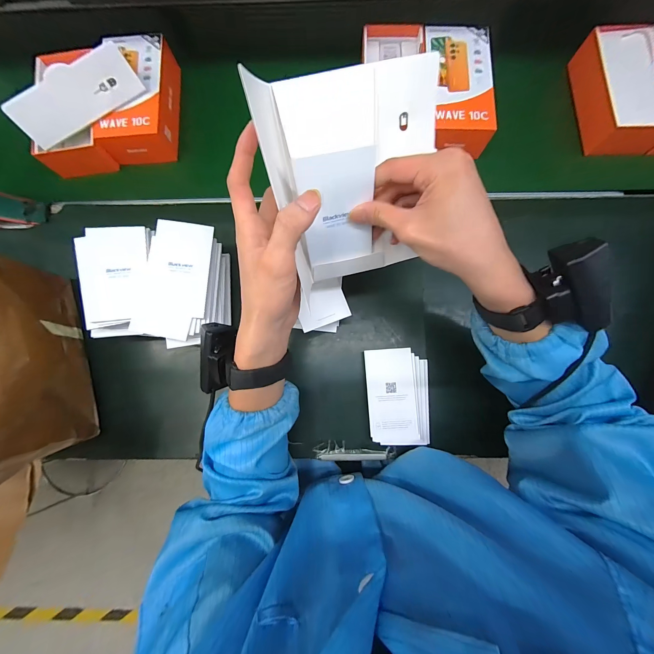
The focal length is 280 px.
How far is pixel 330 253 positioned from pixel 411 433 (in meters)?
0.271

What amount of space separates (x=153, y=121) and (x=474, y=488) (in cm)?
63.9

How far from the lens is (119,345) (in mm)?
410

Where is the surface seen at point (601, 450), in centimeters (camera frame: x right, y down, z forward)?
(23.3, 10.5, 23.7)

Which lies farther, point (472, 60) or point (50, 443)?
point (472, 60)

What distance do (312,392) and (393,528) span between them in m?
0.195

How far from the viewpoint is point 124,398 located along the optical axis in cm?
41.7

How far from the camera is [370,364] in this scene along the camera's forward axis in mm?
402

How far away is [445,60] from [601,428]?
0.529m

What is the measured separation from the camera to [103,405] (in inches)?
16.04

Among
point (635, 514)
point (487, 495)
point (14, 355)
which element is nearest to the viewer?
point (635, 514)

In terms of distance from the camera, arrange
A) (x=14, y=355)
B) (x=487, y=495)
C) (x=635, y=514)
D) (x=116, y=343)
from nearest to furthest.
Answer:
(x=635, y=514) < (x=487, y=495) < (x=14, y=355) < (x=116, y=343)

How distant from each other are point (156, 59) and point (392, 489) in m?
0.702

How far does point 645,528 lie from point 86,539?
1609 mm

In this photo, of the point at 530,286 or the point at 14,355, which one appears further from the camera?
the point at 14,355

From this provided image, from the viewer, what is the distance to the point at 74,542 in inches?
42.69

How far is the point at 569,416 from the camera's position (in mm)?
276

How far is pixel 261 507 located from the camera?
31.1cm

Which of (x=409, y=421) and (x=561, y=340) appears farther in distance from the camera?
(x=409, y=421)

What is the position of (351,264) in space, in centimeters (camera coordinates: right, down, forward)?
(2.8, -7.0, 31.5)

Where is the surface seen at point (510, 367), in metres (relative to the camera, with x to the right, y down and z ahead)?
(0.178, 0.039, 0.271)

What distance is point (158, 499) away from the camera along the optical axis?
1.093 m

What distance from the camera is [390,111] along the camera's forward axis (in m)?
0.240
